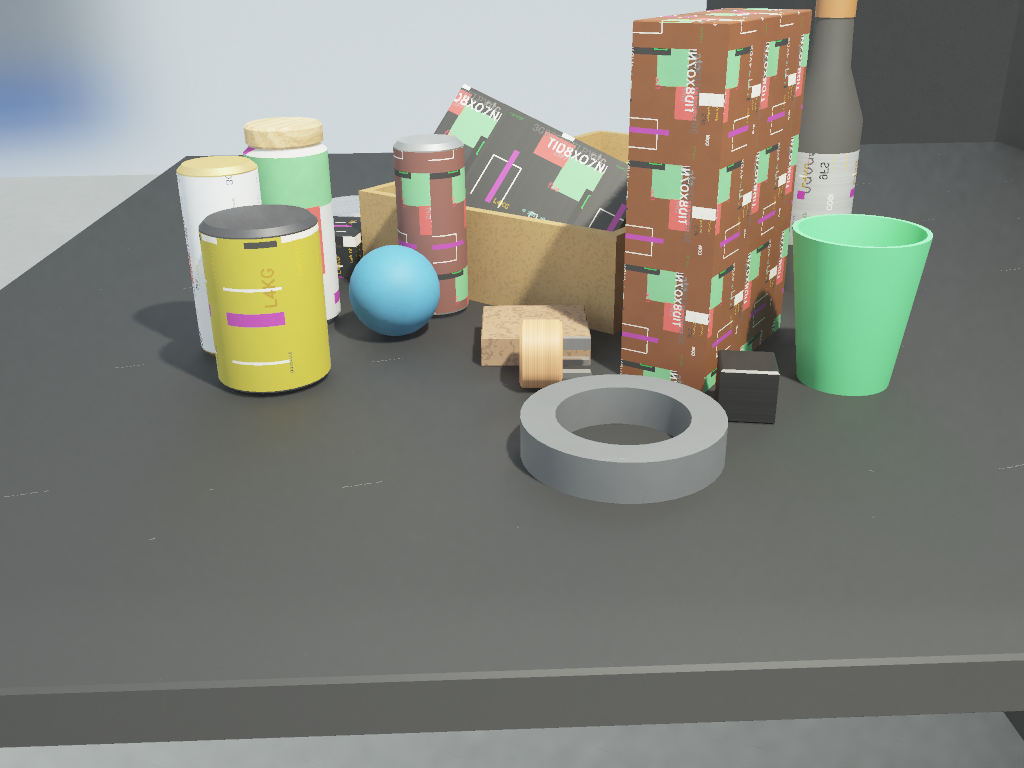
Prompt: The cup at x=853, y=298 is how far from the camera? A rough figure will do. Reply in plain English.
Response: From the viewpoint of this photo, the cup at x=853, y=298 is 24 inches away.

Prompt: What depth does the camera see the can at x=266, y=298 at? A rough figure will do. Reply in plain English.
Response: Measured from the camera, the can at x=266, y=298 is 24 inches away.

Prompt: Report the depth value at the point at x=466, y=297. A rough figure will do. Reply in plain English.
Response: The z-distance from the camera to the point at x=466, y=297 is 31 inches.

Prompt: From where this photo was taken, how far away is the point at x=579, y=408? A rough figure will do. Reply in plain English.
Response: The point at x=579, y=408 sits 23 inches from the camera.

